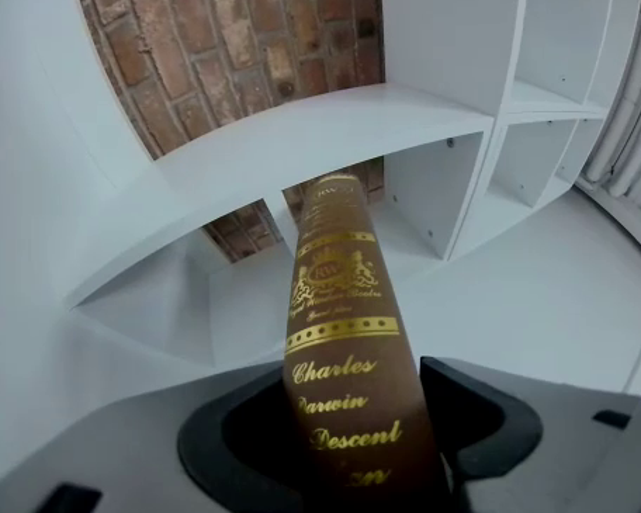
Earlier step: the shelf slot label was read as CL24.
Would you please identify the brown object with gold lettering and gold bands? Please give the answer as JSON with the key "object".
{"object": "book"}
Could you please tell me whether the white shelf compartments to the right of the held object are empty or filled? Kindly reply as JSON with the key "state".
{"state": "empty"}
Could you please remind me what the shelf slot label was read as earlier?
The shelf slot label was read as CL24.
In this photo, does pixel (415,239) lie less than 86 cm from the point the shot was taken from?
yes
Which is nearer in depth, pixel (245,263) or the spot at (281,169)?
the spot at (281,169)
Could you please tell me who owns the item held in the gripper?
I'm sorry, but the photo can't show who owns that item.
